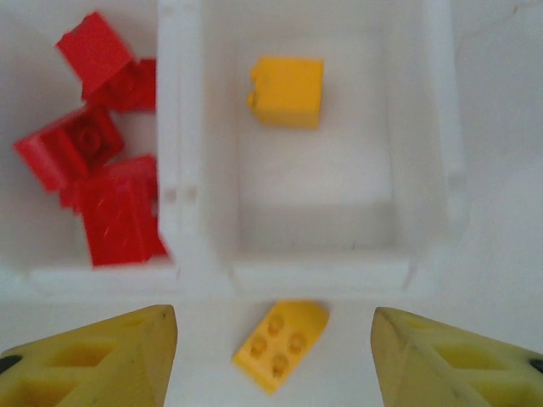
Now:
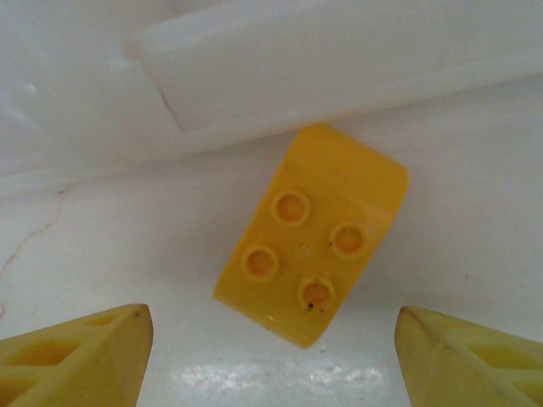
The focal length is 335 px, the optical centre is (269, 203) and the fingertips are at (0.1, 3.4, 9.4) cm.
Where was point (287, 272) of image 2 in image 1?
[268, 356]
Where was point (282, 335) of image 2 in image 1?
[261, 385]
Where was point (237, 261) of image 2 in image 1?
[245, 350]
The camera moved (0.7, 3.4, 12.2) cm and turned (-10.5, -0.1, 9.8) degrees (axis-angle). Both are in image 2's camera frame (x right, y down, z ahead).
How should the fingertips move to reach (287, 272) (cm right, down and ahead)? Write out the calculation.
Same point in image 1: (268, 356)
Lens distortion: small, but the parallax is too slight for a reliable depth
Depth ≈ 8.7 cm
Right of the camera = (x − centre x) × depth / focal length = (287 − 269) × 8.7 / 335 = 0.5 cm
Down from the camera = (y − centre y) × depth / focal length = (272 − 203) × 8.7 / 335 = 1.8 cm
From the fingertips = (right, down, depth) − fingertips = (0.5, 1.8, 8.7) − (0.1, 3.4, 9.4) = (0.4, -1.6, -0.7) cm
If I closed now, would that point be between the fingertips? maybe
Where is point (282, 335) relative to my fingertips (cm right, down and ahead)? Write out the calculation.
Same point in image 1: (261, 385)
Lens distortion: small, but the parallax is too slight for a reliable depth
Depth ≈ 9.2 cm
Right of the camera = (x − centre x) × depth / focal length = (282 − 269) × 9.2 / 335 = 0.4 cm
Down from the camera = (y − centre y) × depth / focal length = (335 − 203) × 9.2 / 335 = 3.6 cm
From the fingertips = (right, down, depth) − fingertips = (0.4, 3.6, 9.2) − (0.1, 3.4, 9.4) = (0.3, 0.2, -0.2) cm
If I closed now, would that point be between the fingertips? yes
